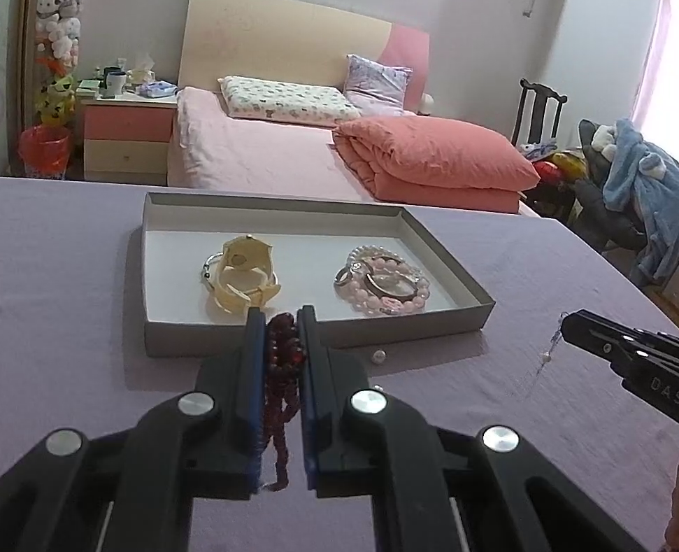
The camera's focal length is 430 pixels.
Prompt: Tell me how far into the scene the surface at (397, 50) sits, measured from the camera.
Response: ~230.1 cm

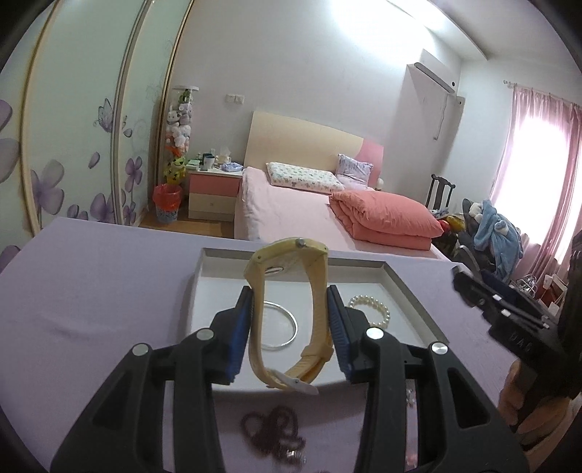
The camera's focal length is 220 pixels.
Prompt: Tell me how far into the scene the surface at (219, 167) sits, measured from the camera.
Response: ~188.7 cm

